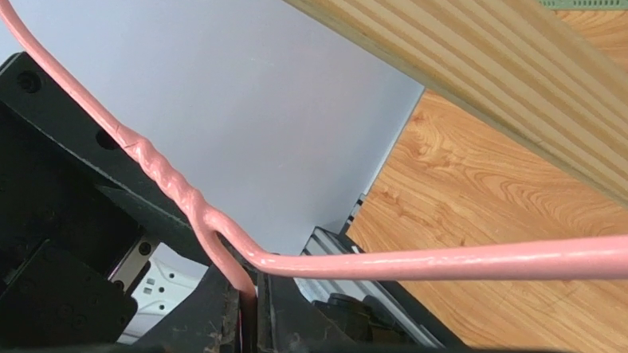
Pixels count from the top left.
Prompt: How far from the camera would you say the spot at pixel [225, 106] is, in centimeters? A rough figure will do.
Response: about 76cm

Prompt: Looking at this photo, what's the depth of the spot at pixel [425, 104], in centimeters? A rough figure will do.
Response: about 78cm

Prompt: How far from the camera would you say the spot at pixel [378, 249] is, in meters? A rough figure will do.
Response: about 0.74m

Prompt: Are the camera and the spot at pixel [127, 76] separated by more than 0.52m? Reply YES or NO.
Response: YES

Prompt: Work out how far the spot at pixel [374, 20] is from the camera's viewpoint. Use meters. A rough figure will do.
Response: about 0.19m

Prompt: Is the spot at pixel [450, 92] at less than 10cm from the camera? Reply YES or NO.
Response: NO

